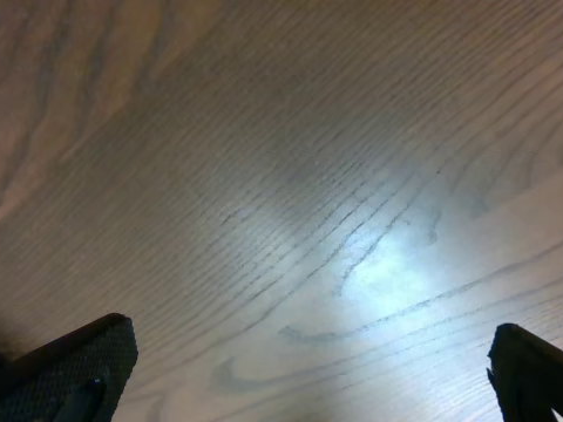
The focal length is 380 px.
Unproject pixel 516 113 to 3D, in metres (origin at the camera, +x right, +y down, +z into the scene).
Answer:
(0.129, -0.054, 0.198)

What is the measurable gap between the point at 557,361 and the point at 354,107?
0.526 feet

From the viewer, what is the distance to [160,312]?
0.281m

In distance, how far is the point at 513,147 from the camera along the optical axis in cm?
20.6

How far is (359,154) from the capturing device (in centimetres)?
21.6

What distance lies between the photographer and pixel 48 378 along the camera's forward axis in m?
0.071

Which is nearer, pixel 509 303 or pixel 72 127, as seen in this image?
pixel 72 127

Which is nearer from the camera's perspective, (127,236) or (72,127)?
(72,127)

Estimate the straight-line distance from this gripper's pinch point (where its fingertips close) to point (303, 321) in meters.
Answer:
0.188

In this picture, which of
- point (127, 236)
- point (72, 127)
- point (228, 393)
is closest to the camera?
point (72, 127)

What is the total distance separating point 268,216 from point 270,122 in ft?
0.193

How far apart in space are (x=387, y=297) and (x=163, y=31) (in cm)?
21.2

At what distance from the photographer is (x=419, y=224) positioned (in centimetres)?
23.4

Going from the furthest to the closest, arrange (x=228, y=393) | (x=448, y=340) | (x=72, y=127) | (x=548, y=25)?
(x=228, y=393), (x=448, y=340), (x=72, y=127), (x=548, y=25)

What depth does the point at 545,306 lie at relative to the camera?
0.837ft

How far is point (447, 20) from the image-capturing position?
0.595 ft

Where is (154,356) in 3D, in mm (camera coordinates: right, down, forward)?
(-98, 114, 303)

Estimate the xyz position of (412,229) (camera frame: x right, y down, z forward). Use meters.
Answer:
(0.083, 0.011, 0.235)

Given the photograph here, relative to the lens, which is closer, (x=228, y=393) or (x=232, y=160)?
(x=232, y=160)

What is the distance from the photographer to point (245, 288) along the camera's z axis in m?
0.266

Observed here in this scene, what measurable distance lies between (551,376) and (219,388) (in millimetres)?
290

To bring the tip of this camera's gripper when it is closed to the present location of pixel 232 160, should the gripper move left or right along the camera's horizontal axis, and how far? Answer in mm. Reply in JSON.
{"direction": "left", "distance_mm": 35}

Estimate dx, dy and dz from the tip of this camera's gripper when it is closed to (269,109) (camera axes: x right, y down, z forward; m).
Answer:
(-0.013, -0.090, 0.114)

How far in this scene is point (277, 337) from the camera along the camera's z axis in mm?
285

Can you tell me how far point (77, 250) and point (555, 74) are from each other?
0.304 m

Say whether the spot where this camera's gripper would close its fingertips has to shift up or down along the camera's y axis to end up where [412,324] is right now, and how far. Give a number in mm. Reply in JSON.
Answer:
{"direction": "down", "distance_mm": 48}

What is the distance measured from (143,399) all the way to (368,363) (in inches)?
7.51
